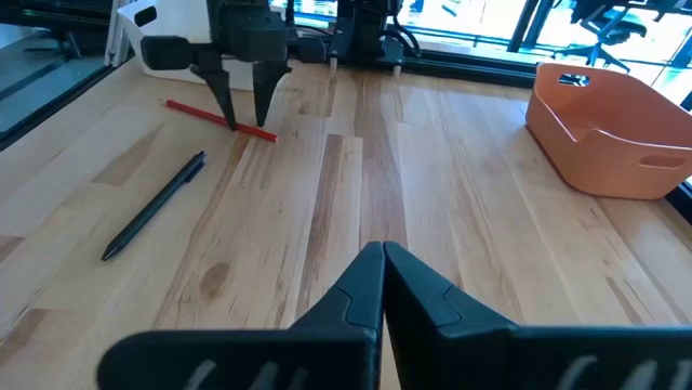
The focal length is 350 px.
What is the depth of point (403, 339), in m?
0.078
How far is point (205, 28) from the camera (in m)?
0.562
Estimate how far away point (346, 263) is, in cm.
29.0
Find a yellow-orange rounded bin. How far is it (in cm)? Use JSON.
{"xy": [591, 115], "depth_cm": 51.1}
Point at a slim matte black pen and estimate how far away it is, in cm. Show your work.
Pixel: (184, 177)
Edges: (101, 259), (205, 155)
Apparent span = √((205 - 101)² + (259 - 155)²) = 147 px
Real span ≈ 13.7 cm
Depth = focal length × real span / apparent span = 350 × 13.7 / 147 = 32.6 cm
